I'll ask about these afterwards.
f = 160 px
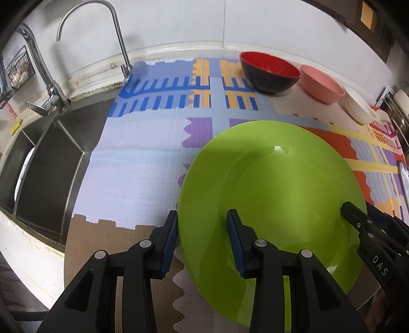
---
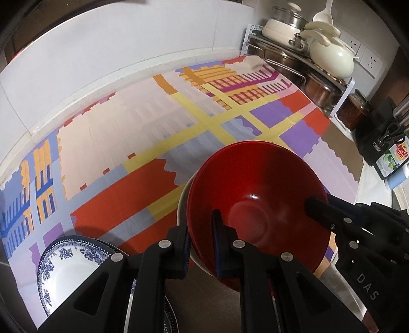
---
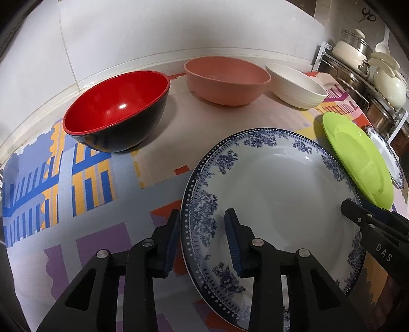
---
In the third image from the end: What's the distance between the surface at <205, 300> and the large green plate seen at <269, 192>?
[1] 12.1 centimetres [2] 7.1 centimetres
[1] 12.1 centimetres
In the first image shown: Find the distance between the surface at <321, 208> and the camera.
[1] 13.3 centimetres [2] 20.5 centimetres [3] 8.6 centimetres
[1] 13.3 centimetres
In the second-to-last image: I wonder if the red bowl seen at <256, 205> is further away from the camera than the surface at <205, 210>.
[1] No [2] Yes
[2] Yes
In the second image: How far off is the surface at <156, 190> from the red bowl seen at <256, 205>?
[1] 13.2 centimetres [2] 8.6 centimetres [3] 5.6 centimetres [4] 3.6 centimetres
[1] 13.2 centimetres
